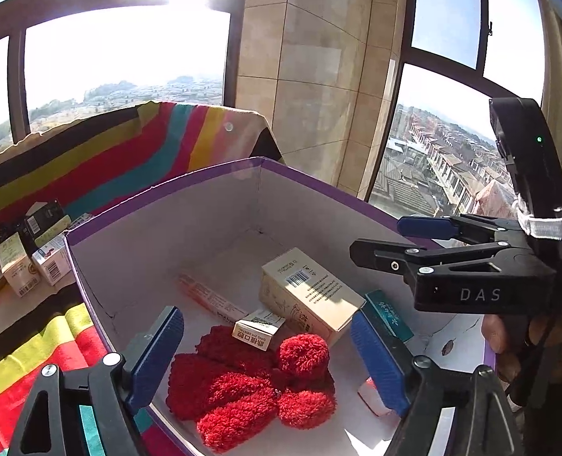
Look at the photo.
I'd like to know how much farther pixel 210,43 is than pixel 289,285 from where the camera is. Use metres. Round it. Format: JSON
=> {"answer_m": 0.51}
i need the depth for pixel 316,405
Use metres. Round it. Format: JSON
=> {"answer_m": 0.15}
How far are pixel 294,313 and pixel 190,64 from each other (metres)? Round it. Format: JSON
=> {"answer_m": 0.94}
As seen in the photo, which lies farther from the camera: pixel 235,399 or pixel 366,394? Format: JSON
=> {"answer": "pixel 366,394"}
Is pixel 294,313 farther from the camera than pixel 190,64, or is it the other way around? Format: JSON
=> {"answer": "pixel 190,64"}
